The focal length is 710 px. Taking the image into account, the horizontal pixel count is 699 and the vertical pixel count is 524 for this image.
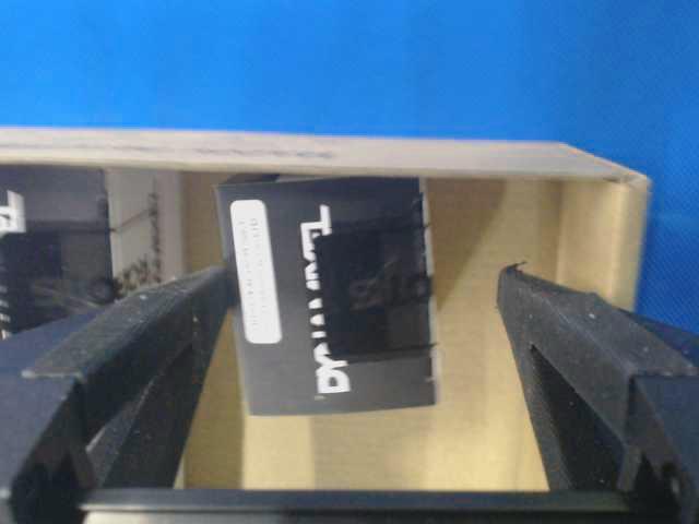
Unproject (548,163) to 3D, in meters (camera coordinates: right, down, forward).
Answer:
(0.046, -0.024, 0.159)

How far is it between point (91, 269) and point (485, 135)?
11.6 cm

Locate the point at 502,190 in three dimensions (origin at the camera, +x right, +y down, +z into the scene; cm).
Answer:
(4.7, -2.4, 21.0)

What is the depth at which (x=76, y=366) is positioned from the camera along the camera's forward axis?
9.5cm

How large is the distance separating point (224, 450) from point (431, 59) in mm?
142

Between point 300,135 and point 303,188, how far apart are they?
0.053 metres

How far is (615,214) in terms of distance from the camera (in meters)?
0.150

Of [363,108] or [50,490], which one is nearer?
[50,490]

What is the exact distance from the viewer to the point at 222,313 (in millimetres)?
151

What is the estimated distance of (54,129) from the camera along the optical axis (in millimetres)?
212

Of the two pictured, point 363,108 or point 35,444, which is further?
point 363,108

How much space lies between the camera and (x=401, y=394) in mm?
170

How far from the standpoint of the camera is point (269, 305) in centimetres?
16.4

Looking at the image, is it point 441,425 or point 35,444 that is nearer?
point 35,444

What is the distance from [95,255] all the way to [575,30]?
0.142 m

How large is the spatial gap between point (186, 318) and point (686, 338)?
8.2cm

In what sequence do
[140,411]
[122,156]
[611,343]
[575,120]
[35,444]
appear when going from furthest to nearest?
1. [575,120]
2. [122,156]
3. [140,411]
4. [611,343]
5. [35,444]

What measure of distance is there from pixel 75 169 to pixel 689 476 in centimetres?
13.6

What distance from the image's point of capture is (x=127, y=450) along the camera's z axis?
0.121 meters

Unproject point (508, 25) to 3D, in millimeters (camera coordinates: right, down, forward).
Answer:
(46, -70, 200)

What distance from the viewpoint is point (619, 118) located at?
0.204 m

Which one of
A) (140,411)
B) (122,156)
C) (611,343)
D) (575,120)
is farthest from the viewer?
(575,120)

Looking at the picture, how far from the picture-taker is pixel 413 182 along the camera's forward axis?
15.9 cm
